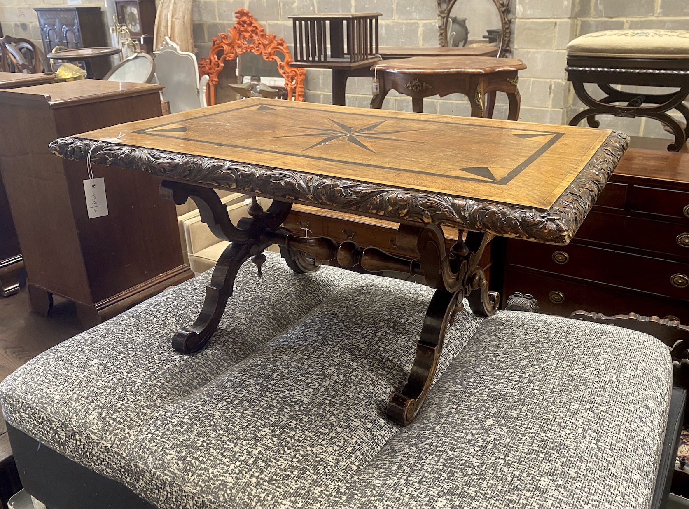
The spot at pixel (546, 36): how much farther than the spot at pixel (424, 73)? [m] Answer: 1.34 m
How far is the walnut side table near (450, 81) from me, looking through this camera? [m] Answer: 4.13 m
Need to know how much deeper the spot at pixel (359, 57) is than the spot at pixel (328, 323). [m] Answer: 1.70 m
